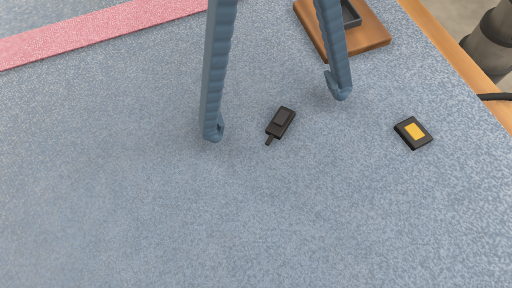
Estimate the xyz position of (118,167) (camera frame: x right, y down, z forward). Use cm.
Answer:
(-23.1, 4.0, 49.7)

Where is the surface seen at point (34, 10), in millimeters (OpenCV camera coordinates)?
(-523, -315, 697)

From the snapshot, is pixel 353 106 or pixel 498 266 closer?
pixel 498 266

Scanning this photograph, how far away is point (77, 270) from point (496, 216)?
0.60 meters

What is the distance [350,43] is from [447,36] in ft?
0.64

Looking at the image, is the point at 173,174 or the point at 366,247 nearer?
the point at 366,247

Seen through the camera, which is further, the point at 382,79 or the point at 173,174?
the point at 382,79

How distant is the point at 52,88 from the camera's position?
1.921 feet

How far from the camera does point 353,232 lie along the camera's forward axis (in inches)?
16.60

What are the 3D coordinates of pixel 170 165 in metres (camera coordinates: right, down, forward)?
(-0.142, 0.036, 0.491)

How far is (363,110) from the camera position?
1.667ft

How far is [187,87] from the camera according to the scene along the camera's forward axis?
1.837 feet

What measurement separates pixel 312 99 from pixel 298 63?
86 mm

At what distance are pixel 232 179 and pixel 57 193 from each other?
29.0 cm

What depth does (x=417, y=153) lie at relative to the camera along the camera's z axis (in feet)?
1.53

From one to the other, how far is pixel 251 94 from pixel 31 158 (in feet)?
1.32

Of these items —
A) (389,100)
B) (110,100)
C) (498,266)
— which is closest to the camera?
(498,266)

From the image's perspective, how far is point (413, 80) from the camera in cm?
52.7

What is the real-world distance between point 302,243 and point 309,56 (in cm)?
34.7

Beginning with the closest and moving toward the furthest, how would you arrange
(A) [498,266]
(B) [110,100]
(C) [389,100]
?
(A) [498,266] < (C) [389,100] < (B) [110,100]

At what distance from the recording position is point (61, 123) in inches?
21.50

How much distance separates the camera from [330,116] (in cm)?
50.8

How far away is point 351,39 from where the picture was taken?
0.56 meters
